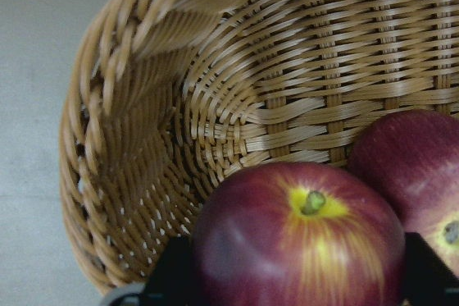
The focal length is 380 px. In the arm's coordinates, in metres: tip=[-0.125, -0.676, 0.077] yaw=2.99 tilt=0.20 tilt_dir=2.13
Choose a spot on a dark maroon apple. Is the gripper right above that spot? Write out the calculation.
Dark maroon apple: pixel (299, 248)
Going straight down, the gripper lands at: (268, 176)
Gap right in the picture ≈ -0.005 m (as if seen from straight overhead; perspective puts the point's pixel right of the landing spot)
Gap up in the picture ≈ 0.027 m (as if seen from straight overhead; perspective puts the point's pixel below the landing spot)
Picture right, in the arm's axes = (cos(yaw), sin(yaw)) = (cos(2.99), sin(2.99)) = (-0.989, 0.151)
Picture up, in the arm's axes = (-sin(yaw), cos(yaw)) = (-0.151, -0.989)
Move = gap right × picture right + gap up × picture up = -0.005 × (-0.989, 0.151) + 0.027 × (-0.151, -0.989) = (0.001, -0.027) m
Target = tip + move = (-0.125, -0.676) + (0.001, -0.027) = (-0.124, -0.703) m
Distance to move = √(0.001² + (-0.027)²) = 0.027 m
Lined up (within 0.02 m)? 0.027 ≥ 0.02, so no
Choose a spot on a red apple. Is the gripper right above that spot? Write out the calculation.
Red apple: pixel (443, 187)
Going straight down, the gripper lands at: (268, 176)
Gap right in the picture ≈ 0.067 m
Gap up in the picture ≈ 0.020 m (as if seen from straight overhead; perspective puts the point's pixel below the landing spot)
Picture right, in the arm's axes = (cos(yaw), sin(yaw)) = (cos(2.99), sin(2.99)) = (-0.989, 0.151)
Picture up, in the arm's axes = (-sin(yaw), cos(yaw)) = (-0.151, -0.989)
Move = gap right × picture right + gap up × picture up = 0.067 × (-0.989, 0.151) + 0.020 × (-0.151, -0.989) = (-0.069, -0.010) m
Target = tip + move = (-0.125, -0.676) + (-0.069, -0.010) = (-0.194, -0.686) m
Distance to move = √((-0.069)² + (-0.010)²) = 0.070 m
Lined up (within 0.02 m)? 0.070 ≥ 0.02, so no
